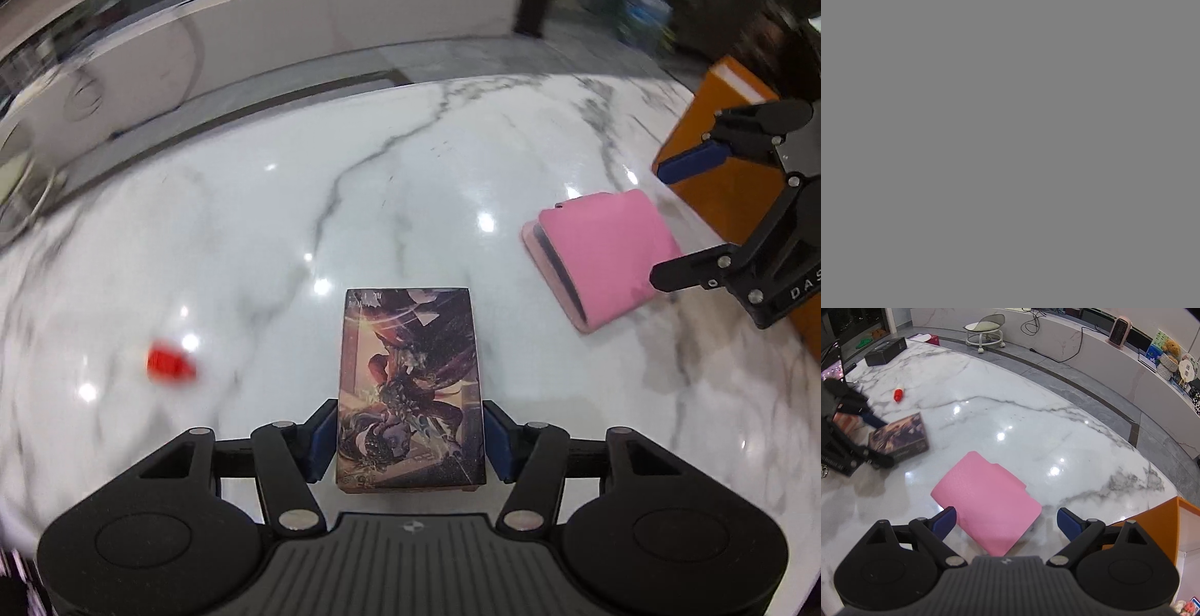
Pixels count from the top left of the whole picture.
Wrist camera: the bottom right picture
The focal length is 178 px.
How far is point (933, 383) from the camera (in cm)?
29.0
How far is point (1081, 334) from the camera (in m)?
0.831
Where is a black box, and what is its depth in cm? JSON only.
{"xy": [886, 352], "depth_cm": 32.1}
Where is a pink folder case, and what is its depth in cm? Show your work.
Location: (987, 504)
Opposite edges: (962, 528), (1012, 474)
Apparent size = √((1012 - 962)² + (528 - 474)²) = 74 px
Physical size ≈ 7.8 cm
Depth = focal length · physical size / apparent size = 178 · 7.8 / 74 = 18.8 cm
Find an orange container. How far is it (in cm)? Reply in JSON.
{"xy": [1152, 528], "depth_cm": 9.5}
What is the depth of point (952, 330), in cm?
138.9
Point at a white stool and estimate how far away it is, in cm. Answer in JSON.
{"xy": [984, 333], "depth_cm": 99.6}
